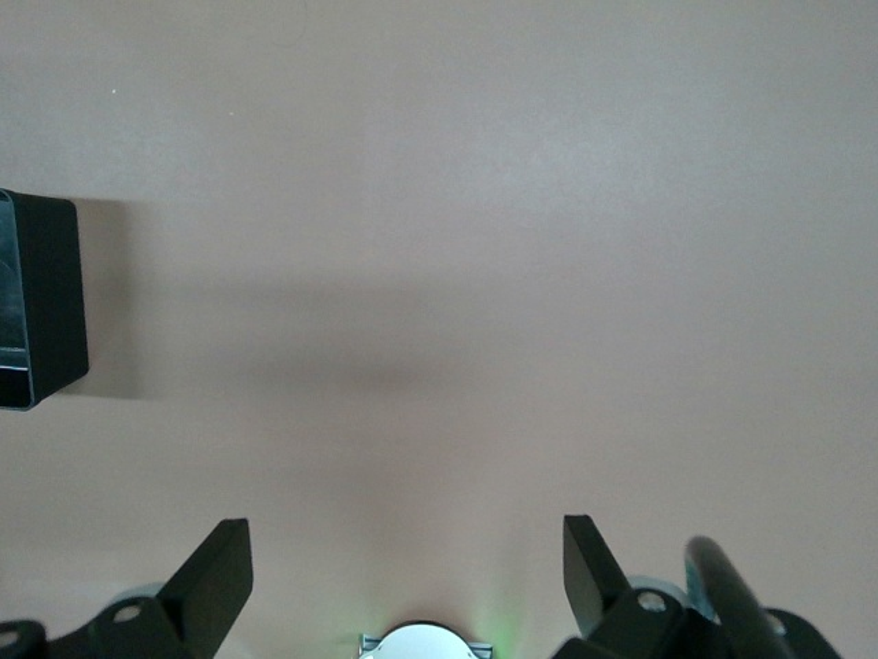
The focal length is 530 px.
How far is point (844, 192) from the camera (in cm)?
58.8
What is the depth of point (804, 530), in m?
0.678
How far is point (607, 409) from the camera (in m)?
0.660
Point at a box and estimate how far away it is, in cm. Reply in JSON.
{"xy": [43, 302], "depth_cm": 58.2}
